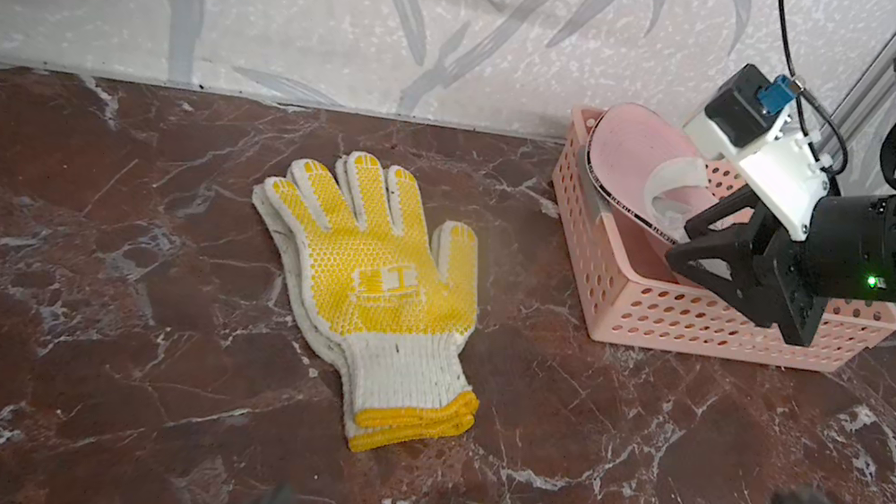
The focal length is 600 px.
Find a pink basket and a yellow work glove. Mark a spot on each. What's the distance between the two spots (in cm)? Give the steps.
Pink basket: pixel (650, 310), depth ≈ 46.9 cm
Yellow work glove: pixel (382, 291), depth ≈ 43.0 cm
Difference across the image ≈ 20.0 cm
Depth difference = 46.9 - 43.0 = 3.9 cm
Total distance = √(difference across the image² + depth difference²) = √(20.0² + 3.9²) = 20.4 cm
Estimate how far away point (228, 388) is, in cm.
35.3
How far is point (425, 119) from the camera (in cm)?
64.6
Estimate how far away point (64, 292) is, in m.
0.355
